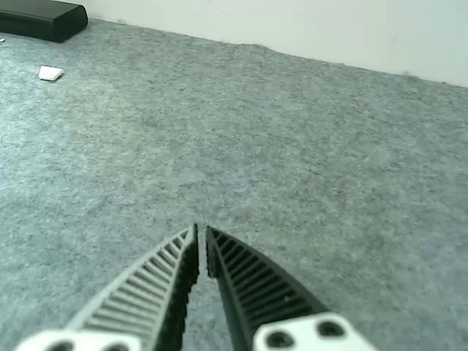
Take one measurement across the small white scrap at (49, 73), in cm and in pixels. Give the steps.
Physical span ≈ 2.1 cm
Opposite edges: (38, 72), (61, 75)
Span in the image = √((61 − 38)² + (75 − 72)²) = 23 px
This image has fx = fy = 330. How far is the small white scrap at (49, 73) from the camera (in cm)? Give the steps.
Distance = focal length × physical span ÷ span in the image = 330 × 2.1 ÷ 23 = 30.1 cm
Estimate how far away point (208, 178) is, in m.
0.247
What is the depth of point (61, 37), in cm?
34.6
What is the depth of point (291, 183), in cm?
25.2
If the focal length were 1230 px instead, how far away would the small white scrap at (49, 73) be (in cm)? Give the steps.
Distance = focal length × physical span ÷ span in the image = 1230 × 2.1 ÷ 23 = 112.3 cm
